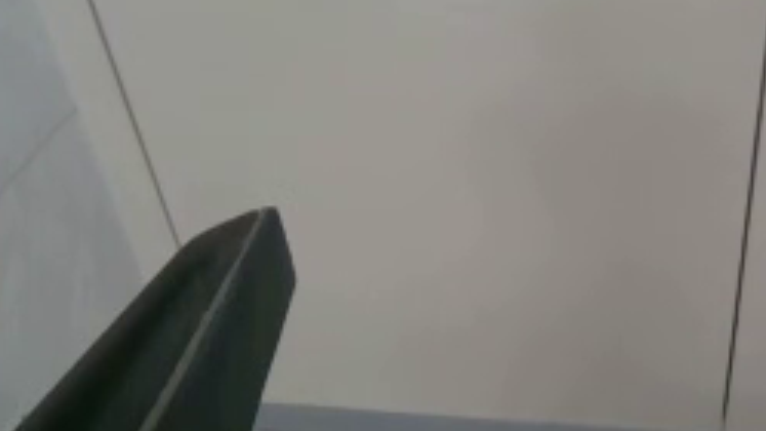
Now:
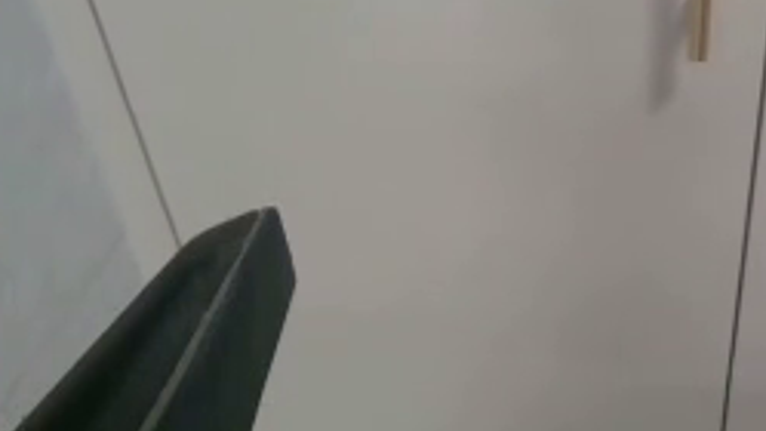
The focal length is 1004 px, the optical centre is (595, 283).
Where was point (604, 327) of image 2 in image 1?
[604, 217]
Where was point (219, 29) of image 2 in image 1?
out of view
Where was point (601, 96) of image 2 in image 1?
out of view
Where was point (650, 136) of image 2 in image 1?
out of view
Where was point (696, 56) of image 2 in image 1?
out of view
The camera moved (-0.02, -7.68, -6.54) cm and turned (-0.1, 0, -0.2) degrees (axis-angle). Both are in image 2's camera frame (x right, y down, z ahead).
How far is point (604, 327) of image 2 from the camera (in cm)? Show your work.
Match in image 1: (604, 217)
Lens distortion: small
With the camera's turn undone = (604, 217) rotated by (0.1, 0, 0.2) degrees = (604, 215)
Shift in y = 215 − 327 = -112 px
Pixels from centre = 215 − 283 = -68 px
Depth = (focal length × move down − pixels from centre × move ahead) ÷ shift = (1004 × (-7.68) − (-68) × (-6.54)) ÷ (-112) = (-7710.72 − 444.72) ÷ (-112) = -8155.44 ÷ (-112) = 72.8 cm
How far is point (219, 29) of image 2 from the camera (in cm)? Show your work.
Match in image 1: out of view, so can't triangulate
Depth ≈ 57.6 cm
